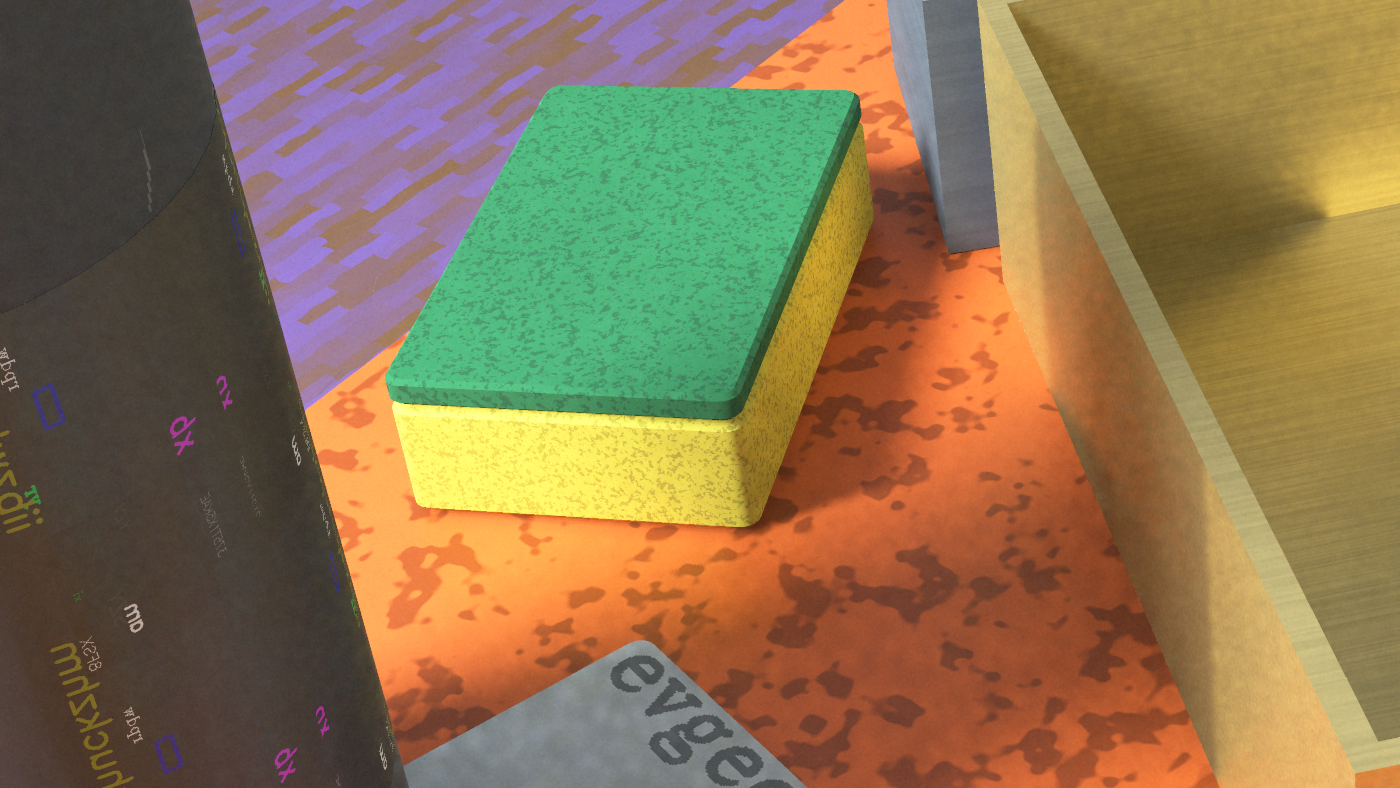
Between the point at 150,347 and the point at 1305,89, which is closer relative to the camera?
the point at 150,347

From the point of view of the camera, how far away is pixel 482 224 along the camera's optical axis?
56.9 cm

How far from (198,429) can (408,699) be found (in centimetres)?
15.0

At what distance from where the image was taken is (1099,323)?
48.5cm

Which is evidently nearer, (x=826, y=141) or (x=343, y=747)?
(x=343, y=747)

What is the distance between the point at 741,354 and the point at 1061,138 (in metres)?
0.071

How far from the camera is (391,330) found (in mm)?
1843

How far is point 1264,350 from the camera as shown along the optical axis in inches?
21.60

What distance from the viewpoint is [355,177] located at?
2003 mm

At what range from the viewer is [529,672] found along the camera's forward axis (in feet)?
1.666

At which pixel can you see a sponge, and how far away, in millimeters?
(638, 306), 538 millimeters

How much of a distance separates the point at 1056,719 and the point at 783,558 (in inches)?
2.65

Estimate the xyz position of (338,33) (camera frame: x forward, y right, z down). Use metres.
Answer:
(2.179, -0.278, -0.277)

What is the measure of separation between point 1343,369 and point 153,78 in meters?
0.273

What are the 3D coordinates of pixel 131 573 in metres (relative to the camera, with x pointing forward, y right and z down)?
(0.365, -0.073, 0.023)

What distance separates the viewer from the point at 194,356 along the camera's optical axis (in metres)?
0.362

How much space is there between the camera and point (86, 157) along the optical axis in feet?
1.108

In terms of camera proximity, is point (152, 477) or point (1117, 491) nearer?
point (152, 477)
